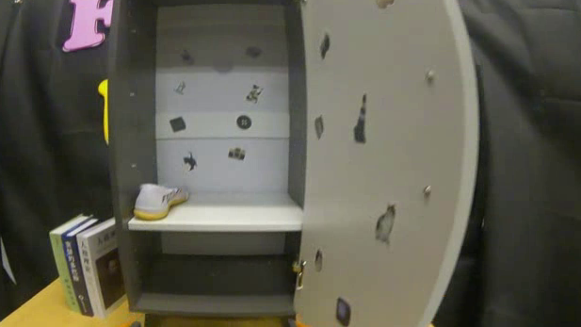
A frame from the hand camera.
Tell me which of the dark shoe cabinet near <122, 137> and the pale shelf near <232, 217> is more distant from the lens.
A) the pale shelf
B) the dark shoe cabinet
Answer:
A) the pale shelf
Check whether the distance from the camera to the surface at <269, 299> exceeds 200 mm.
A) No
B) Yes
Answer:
B) Yes
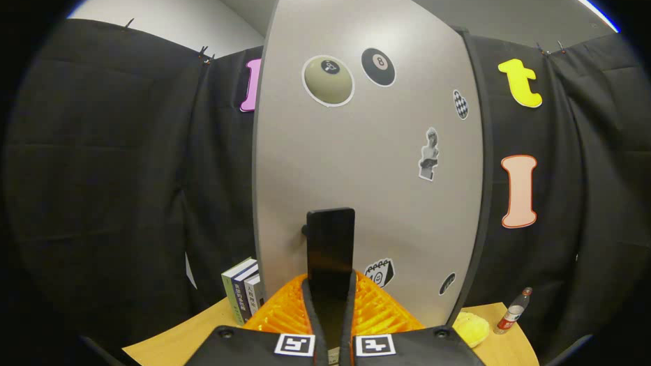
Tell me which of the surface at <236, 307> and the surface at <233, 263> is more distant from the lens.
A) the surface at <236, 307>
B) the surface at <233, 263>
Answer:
B) the surface at <233, 263>
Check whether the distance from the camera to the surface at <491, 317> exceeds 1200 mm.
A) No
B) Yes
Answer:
A) No
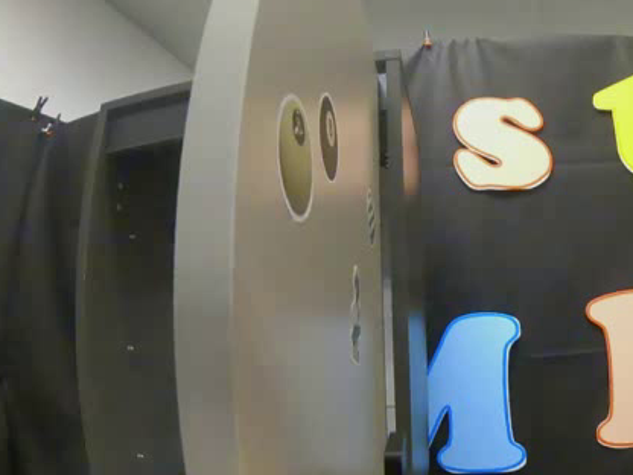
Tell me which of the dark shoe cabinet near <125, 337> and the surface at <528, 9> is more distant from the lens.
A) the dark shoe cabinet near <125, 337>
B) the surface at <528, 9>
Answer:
B) the surface at <528, 9>
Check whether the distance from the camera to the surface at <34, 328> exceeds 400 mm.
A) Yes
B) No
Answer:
A) Yes
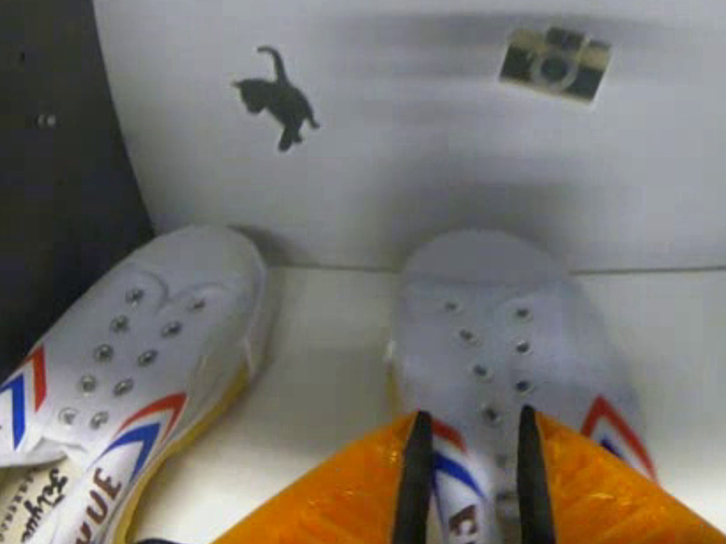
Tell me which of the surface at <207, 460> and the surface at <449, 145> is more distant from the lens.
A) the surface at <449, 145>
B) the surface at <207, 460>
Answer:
A) the surface at <449, 145>
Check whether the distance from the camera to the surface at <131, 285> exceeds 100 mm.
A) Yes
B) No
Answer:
A) Yes
